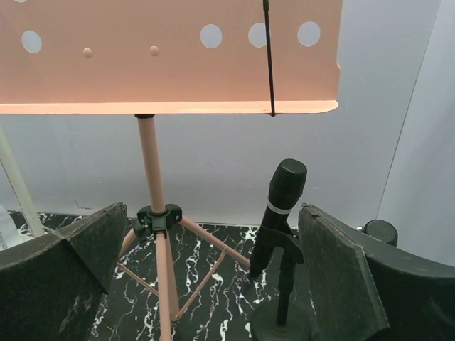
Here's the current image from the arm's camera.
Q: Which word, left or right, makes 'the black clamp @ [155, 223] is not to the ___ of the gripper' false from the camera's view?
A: Left
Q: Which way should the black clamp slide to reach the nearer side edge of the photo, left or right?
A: Left
